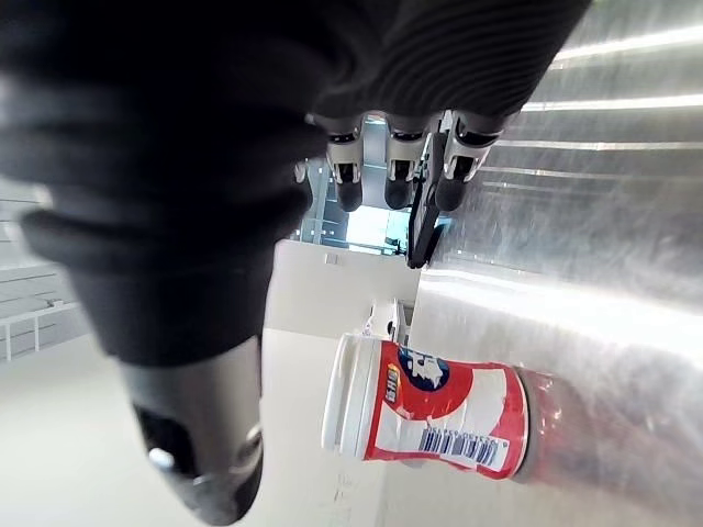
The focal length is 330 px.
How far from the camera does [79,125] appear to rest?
0.04m

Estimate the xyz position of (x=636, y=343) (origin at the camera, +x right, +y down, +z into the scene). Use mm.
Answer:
(92, 21, 104)

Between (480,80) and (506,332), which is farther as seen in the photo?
(506,332)

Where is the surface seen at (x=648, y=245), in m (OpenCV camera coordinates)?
(0.096, -0.009, 0.104)

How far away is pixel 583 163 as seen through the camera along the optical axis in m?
0.14

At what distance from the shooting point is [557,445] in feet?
0.45

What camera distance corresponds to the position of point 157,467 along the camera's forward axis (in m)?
0.07

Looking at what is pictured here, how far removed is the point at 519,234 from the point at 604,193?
0.07 metres

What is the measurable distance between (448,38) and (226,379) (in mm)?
78

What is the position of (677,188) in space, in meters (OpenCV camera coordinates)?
(0.097, -0.025, 0.095)

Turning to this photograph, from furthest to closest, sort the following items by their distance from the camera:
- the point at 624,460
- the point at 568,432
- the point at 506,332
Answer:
1. the point at 506,332
2. the point at 568,432
3. the point at 624,460

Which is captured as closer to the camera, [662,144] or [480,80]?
[480,80]

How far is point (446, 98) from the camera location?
84 millimetres

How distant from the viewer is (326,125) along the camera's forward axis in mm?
117

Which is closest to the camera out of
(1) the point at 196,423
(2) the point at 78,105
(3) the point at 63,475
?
(2) the point at 78,105

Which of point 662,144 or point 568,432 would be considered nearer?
point 662,144

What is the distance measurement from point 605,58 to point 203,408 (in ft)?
0.62

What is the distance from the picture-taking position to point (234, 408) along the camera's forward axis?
66 mm

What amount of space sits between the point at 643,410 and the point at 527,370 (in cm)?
6.8

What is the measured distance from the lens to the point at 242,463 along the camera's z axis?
7.3 cm

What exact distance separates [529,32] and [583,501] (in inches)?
5.76

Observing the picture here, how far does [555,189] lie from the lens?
0.16 metres
